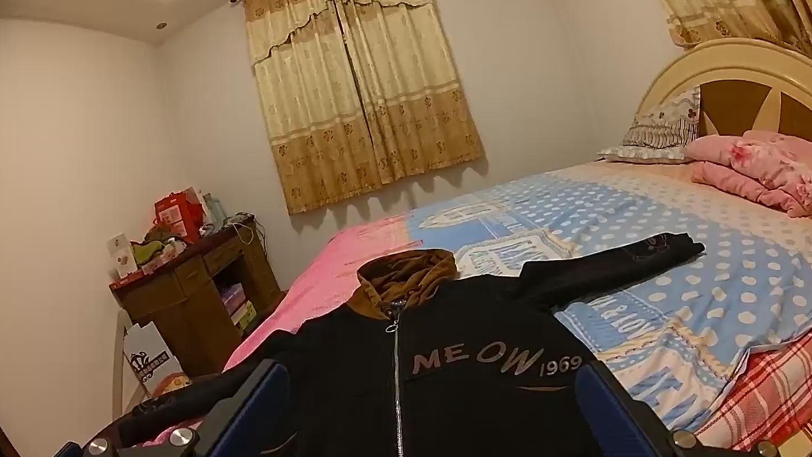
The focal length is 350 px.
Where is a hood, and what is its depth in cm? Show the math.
Position in the image: (372, 295)
Edge pixels: (348, 304), (453, 256)
Span in pixels = √((453 − 348)² + (304 − 256)²) = 115 px
Real span ≈ 24.7 cm
Depth = focal length × real span / span in pixels = 350 × 24.7 / 115 = 75.2 cm
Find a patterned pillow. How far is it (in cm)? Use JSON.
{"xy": [673, 124], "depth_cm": 125.3}
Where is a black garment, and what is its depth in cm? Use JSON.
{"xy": [435, 443], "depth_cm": 33.3}
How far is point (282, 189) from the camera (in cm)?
236.2
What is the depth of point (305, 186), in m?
2.32
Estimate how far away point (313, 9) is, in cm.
192.3
